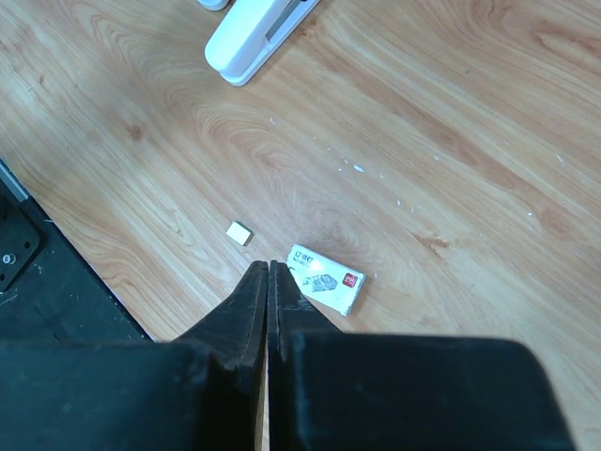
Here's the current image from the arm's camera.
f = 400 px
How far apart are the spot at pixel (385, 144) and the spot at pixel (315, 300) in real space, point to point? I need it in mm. 124
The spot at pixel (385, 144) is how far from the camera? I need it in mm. 299
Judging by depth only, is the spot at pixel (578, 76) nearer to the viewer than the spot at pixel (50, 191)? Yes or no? yes
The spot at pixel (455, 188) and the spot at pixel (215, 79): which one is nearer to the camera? spot at pixel (455, 188)
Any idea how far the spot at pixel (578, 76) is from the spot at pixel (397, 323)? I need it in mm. 202
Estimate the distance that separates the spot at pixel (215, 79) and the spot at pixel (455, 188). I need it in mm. 210
